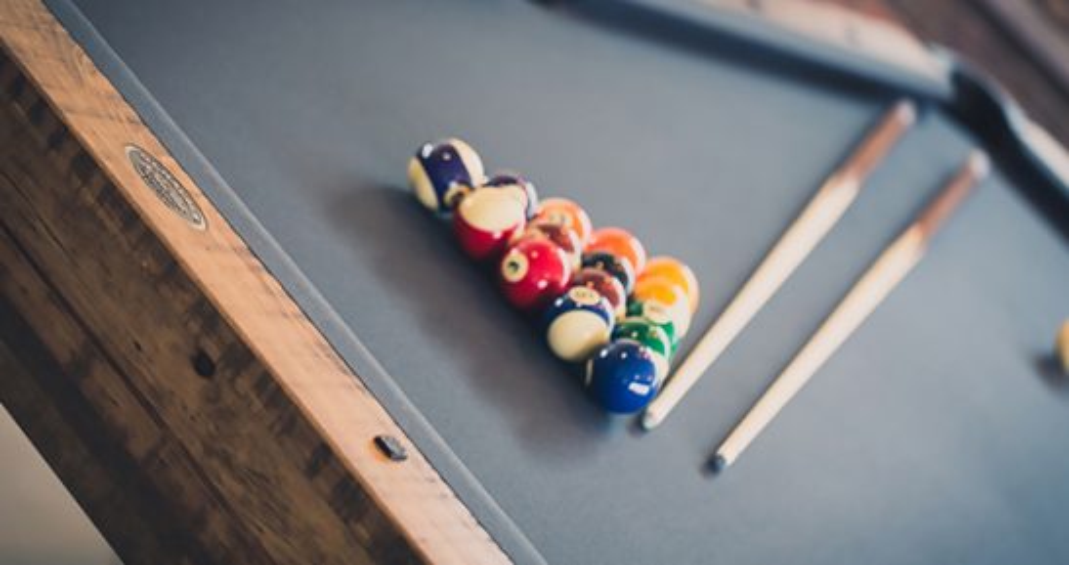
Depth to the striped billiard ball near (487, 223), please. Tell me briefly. That's 1.40 m.
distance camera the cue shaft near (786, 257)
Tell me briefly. It's about 1.65 m away.
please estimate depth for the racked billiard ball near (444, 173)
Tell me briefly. I'd estimate 1.41 m.
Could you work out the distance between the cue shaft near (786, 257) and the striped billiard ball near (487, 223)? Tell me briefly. Best guess: 0.38 m.
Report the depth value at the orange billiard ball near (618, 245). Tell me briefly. Somewhere near 1.48 m.
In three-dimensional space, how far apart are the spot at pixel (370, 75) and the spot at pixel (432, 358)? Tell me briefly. I'd say 0.33 m.
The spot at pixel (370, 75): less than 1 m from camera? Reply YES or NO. NO
